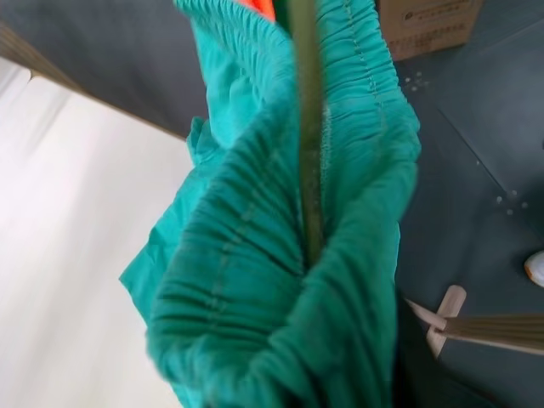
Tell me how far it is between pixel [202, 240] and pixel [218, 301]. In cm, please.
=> Around 1.4 cm, point to point.
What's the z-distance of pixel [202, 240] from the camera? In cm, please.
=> It's roughly 7.8 cm from the lens.
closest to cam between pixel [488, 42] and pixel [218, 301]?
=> The closer one is pixel [218, 301].
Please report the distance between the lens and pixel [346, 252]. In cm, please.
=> It's about 7.5 cm away.
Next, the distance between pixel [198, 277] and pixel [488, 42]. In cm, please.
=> 132.6 cm or so.
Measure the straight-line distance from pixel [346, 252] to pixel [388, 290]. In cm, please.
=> roughly 1.2 cm
